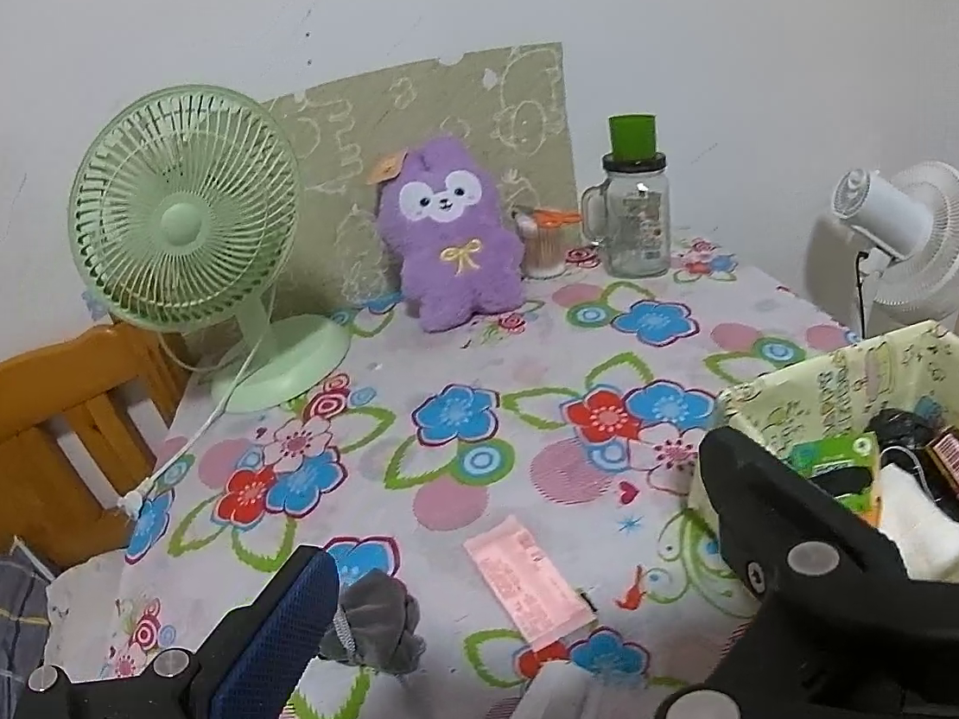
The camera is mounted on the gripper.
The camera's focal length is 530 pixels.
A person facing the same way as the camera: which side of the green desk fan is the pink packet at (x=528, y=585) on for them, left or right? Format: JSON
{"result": "right"}

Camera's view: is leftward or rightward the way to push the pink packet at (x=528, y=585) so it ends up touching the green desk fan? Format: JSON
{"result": "leftward"}

